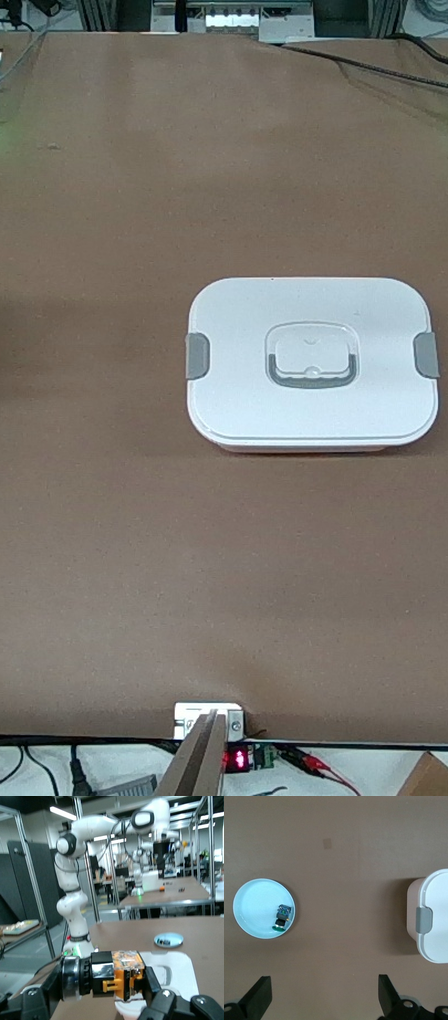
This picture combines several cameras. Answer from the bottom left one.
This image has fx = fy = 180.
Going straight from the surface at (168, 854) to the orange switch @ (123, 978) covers 758 millimeters.
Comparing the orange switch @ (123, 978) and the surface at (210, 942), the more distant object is the surface at (210, 942).
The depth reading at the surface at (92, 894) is 1740 millimeters.
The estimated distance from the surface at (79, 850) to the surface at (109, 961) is 910 millimeters.
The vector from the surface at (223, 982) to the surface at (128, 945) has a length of 596 millimeters.
